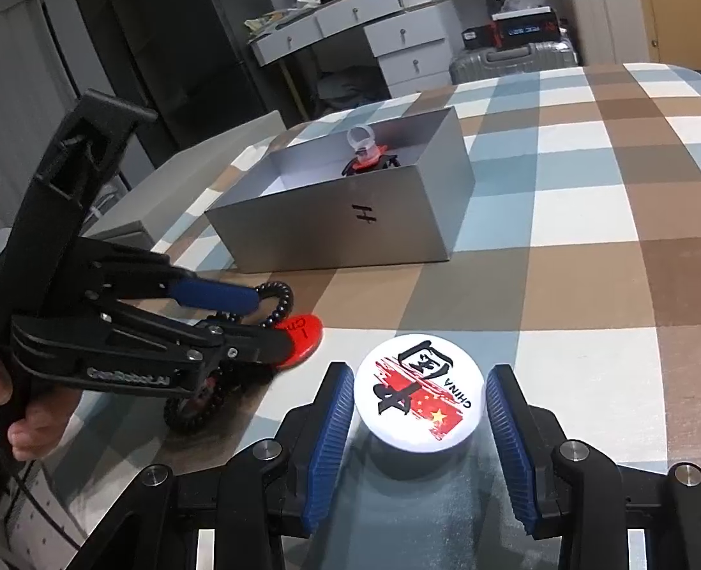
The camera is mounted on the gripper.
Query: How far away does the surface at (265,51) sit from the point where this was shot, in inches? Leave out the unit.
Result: 68.2
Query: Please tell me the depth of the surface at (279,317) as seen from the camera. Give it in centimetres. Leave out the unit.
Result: 25.3
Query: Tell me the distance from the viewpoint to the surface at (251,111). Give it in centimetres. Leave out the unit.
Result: 198.5
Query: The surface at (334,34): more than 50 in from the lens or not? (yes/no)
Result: Yes
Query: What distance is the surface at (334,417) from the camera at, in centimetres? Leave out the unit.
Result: 9.6
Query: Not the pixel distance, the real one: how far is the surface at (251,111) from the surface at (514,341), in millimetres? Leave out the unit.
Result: 2159
